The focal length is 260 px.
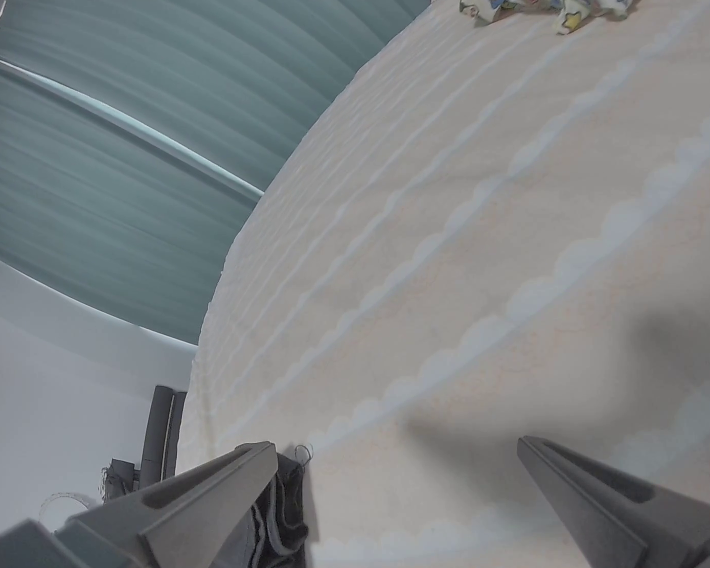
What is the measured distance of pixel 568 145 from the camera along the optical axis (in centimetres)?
11.4

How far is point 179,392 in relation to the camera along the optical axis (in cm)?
186.2

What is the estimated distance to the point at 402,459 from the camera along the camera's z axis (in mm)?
117

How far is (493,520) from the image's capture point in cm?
7.0

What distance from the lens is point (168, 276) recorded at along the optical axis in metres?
1.78

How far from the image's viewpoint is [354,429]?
15.2 centimetres

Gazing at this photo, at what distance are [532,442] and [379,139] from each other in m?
0.37

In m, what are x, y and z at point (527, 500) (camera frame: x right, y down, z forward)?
(0.062, 0.080, 0.065)

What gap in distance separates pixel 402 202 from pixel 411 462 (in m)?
0.19

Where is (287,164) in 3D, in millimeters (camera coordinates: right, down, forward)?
(-280, -480, 1031)

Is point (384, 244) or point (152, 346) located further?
point (152, 346)

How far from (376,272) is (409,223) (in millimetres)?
46

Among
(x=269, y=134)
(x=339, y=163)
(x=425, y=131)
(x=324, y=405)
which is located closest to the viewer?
(x=324, y=405)

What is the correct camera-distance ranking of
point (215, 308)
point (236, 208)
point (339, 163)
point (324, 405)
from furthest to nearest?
1. point (236, 208)
2. point (215, 308)
3. point (339, 163)
4. point (324, 405)

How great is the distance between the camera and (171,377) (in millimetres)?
1902

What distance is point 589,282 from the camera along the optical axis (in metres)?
0.08

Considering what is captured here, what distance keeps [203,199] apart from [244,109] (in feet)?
1.91

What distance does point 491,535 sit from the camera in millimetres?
67

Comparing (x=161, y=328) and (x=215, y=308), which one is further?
(x=161, y=328)

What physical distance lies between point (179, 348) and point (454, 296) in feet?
8.55

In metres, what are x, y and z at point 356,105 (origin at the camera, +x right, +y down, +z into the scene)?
(-0.007, -0.427, 0.578)

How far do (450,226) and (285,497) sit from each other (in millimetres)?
220
